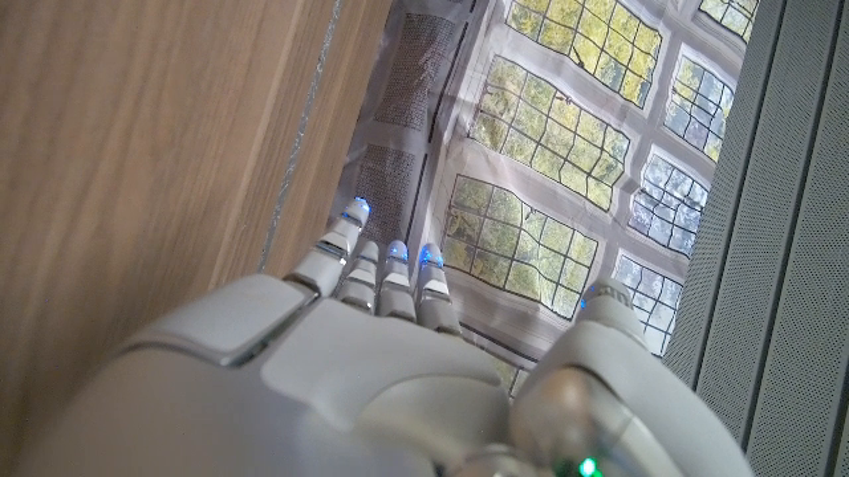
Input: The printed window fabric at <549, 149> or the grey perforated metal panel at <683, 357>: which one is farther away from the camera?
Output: I'd go with the grey perforated metal panel.
